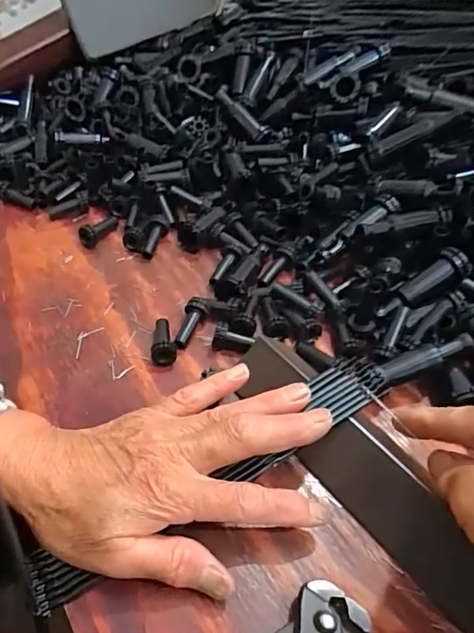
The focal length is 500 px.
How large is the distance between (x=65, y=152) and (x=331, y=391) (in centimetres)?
35.0

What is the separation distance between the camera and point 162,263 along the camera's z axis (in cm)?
42.8

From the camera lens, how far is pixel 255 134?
517 millimetres

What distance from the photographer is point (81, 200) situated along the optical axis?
46.8 cm

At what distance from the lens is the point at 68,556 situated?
0.720 feet

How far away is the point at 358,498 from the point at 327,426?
50 mm

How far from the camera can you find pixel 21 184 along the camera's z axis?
0.476 meters

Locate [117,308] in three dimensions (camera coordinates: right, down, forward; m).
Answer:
(-0.099, -0.001, 0.383)

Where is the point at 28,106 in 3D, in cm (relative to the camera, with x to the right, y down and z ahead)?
(-24.8, -22.9, 58.2)

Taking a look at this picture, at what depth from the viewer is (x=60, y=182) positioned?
476mm

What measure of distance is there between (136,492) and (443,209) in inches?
12.40

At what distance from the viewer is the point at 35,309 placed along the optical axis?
0.373m

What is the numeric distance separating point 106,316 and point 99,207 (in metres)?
0.142

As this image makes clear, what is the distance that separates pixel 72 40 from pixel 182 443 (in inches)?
21.17

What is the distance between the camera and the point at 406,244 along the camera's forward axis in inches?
16.92

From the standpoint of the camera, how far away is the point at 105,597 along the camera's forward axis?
230mm

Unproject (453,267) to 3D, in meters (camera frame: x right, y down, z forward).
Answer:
(0.137, -0.024, 0.394)
